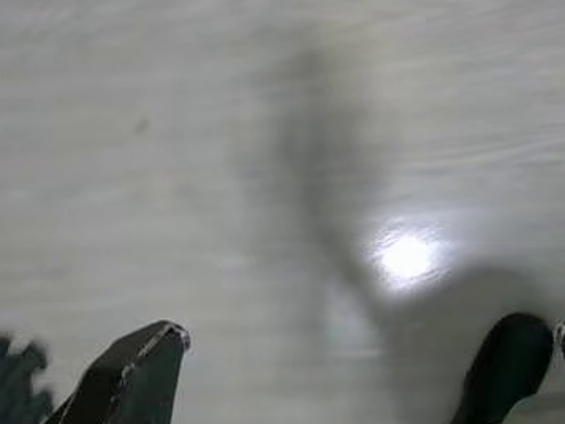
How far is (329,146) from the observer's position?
0.664m

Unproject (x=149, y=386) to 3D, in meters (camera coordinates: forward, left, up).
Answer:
(0.092, 0.019, -0.025)

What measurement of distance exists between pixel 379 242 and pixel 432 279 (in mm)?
68

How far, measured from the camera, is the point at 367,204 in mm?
662

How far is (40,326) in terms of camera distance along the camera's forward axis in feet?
2.376

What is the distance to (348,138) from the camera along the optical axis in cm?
66.2

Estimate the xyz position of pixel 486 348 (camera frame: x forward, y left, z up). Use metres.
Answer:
(0.626, -0.204, -0.136)

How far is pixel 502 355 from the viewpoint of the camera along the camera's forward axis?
60.0 centimetres

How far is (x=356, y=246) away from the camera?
66.6 cm

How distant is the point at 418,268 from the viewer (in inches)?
26.02

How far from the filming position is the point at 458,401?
667 mm

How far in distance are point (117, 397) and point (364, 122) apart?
23.57 inches

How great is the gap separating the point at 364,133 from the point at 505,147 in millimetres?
145

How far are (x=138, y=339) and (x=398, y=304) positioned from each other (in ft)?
1.936

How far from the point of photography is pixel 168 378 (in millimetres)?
102

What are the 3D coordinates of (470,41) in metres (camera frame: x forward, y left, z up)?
(0.642, -0.190, 0.172)

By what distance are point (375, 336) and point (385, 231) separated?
111 millimetres
